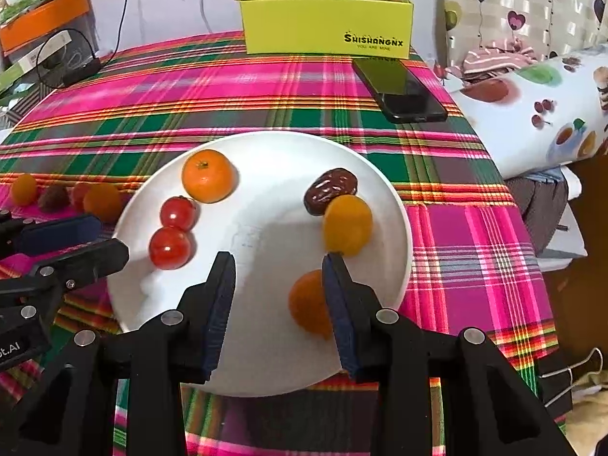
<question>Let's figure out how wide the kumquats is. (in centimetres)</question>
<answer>3.0 centimetres</answer>
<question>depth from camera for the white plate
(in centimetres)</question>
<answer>17.5 centimetres</answer>
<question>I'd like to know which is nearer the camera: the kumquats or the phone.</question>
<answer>the kumquats</answer>
